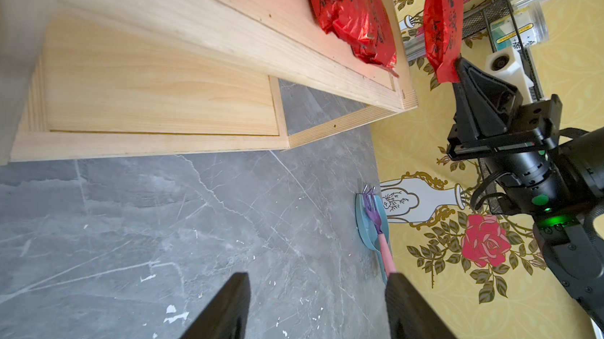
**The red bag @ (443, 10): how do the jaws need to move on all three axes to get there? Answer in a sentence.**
My fingers reach the red bag @ (443, 10) once I move 115 mm to the right, 94 mm up and 181 mm forward.

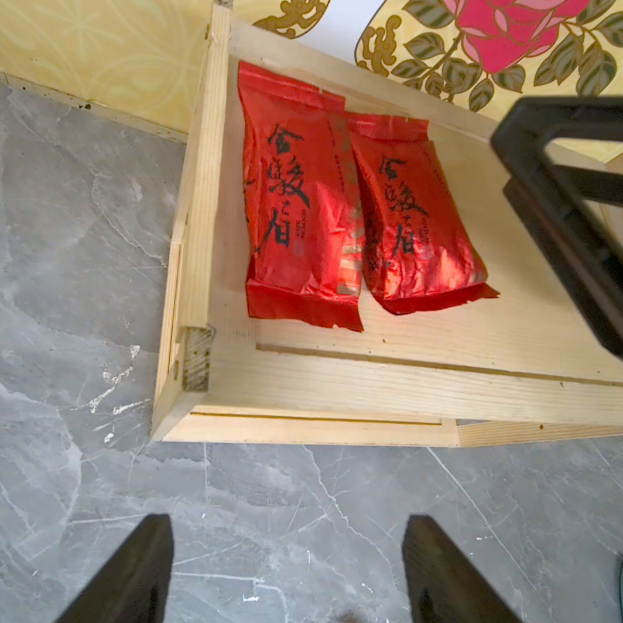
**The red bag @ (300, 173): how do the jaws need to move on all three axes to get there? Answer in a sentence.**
My fingers reach the red bag @ (300, 173) once I move 7 mm to the right, 65 mm up and 97 mm forward.

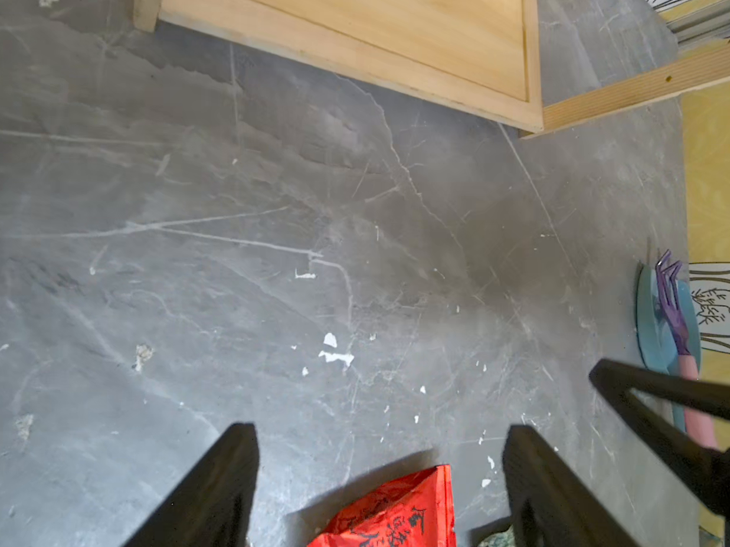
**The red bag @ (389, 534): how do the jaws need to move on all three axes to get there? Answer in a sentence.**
My fingers reach the red bag @ (389, 534) once I move 8 mm to the right, 160 mm down and 62 mm forward.

